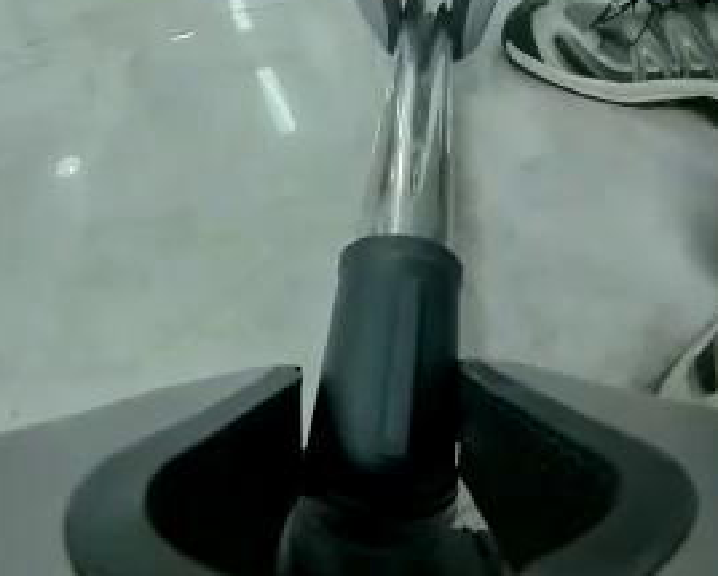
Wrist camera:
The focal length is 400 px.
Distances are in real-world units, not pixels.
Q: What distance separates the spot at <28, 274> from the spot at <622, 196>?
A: approximately 36.0 cm
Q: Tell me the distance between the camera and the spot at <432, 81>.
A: approximately 17.1 cm
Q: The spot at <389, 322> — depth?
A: approximately 11.9 cm
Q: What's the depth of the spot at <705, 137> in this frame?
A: approximately 24.7 cm
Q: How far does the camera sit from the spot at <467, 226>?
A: approximately 21.7 cm
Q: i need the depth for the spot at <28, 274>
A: approximately 19.9 cm
